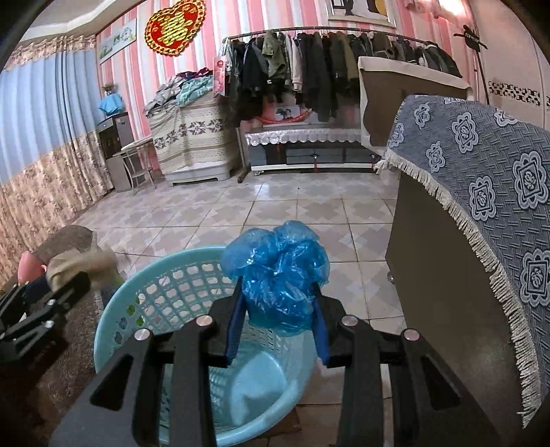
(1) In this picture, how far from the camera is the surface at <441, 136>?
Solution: 32.2 cm
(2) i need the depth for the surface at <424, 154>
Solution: 39.9 cm
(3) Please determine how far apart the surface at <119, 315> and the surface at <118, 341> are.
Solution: 3.5 cm
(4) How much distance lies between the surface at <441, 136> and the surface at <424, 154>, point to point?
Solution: 8.0 cm
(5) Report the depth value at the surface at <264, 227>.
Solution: 121.3 cm
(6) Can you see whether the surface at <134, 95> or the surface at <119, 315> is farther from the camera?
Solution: The surface at <134, 95>
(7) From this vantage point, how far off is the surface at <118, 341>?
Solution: 17.7 cm
